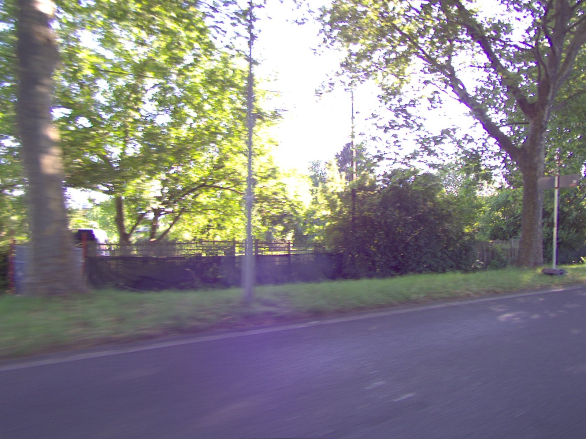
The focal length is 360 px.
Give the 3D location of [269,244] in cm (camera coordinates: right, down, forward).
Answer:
(-103, 106, 1560)

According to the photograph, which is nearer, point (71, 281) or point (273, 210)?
point (71, 281)

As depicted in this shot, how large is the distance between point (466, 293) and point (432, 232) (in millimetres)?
10890

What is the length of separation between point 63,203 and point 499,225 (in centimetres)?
3233

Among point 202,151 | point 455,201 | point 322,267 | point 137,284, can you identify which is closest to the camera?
point 202,151

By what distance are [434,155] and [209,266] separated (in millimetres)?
10398

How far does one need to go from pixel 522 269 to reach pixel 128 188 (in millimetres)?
11961

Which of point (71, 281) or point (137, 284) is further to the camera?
point (137, 284)

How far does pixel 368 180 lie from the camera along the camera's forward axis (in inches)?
674

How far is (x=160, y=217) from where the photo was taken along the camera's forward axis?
19328 millimetres

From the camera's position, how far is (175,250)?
44.9ft

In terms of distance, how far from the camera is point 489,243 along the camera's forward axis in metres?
22.8

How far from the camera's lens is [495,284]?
8.41 m

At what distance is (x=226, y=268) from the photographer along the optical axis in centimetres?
1439

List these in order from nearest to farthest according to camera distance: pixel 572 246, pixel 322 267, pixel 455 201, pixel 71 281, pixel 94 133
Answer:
pixel 71 281
pixel 94 133
pixel 322 267
pixel 455 201
pixel 572 246

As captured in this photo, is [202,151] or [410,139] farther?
[410,139]

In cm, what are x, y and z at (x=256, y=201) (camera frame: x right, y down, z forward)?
(-150, -70, 1473)

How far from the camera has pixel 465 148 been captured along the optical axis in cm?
1622

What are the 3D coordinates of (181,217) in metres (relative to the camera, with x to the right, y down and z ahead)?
(-6.02, -0.11, 19.26)

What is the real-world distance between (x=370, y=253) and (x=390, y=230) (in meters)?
2.03

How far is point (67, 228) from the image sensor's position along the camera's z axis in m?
6.04

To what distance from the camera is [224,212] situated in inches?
643

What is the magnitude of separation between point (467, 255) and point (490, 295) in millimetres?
13584
